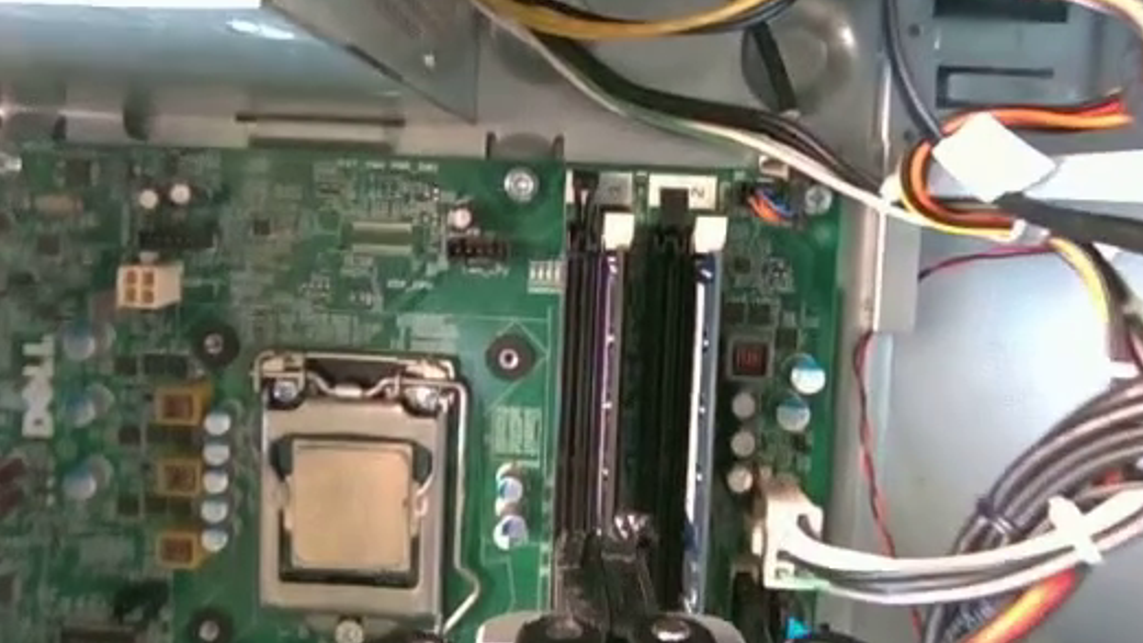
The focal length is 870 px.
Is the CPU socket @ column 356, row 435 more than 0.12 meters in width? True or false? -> false
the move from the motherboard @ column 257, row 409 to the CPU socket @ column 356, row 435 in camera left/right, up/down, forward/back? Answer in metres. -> right 0.026, then down 0.006, then back 0.004
